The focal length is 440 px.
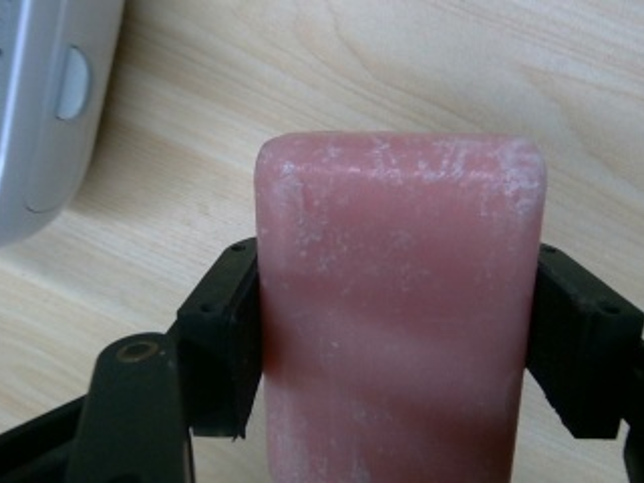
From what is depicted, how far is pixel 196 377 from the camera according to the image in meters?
0.07

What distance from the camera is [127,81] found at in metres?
0.17

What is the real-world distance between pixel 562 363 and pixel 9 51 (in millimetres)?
156

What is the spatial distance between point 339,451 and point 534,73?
13.2 cm

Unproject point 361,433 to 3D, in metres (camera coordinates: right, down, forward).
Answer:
(0.007, 0.035, 0.079)

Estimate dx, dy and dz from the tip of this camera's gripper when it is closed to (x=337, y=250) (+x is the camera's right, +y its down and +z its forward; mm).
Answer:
(-14, -5, -38)

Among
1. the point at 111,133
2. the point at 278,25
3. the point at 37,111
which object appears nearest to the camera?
the point at 37,111

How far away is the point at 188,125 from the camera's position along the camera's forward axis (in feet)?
0.56

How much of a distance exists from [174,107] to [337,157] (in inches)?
4.80

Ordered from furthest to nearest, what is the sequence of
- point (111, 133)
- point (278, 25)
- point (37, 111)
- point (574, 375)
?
point (111, 133)
point (278, 25)
point (37, 111)
point (574, 375)

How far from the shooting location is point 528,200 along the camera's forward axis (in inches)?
2.63

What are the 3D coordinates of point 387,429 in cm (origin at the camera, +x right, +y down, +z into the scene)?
(1.2, 3.4, 7.8)

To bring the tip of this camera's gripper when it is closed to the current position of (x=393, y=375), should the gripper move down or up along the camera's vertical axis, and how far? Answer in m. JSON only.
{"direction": "down", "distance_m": 0.017}

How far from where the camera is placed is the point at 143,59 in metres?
0.17

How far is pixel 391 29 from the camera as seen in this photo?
0.15 meters

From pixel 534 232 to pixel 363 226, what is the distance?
0.03 metres

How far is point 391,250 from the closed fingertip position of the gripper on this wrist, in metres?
0.04

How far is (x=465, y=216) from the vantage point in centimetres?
6.8

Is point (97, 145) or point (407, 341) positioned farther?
point (97, 145)

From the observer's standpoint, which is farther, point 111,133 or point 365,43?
point 111,133

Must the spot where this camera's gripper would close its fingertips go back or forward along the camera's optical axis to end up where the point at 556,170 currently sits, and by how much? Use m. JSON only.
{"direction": "forward", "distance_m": 0.034}

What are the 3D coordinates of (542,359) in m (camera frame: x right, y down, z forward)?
(0.041, 0.022, 0.079)

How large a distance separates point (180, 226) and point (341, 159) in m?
0.12

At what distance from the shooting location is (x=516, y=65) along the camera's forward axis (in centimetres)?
14.3

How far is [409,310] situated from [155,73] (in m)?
0.14

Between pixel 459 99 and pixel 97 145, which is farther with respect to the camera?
pixel 97 145

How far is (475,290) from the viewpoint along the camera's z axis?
2.79 inches
